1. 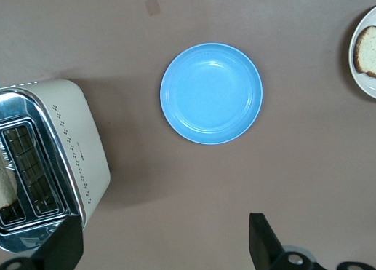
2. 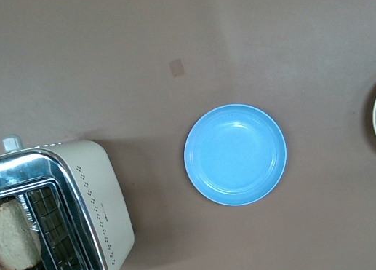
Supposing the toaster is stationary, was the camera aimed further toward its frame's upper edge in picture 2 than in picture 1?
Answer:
Yes
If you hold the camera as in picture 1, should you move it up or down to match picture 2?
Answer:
Up
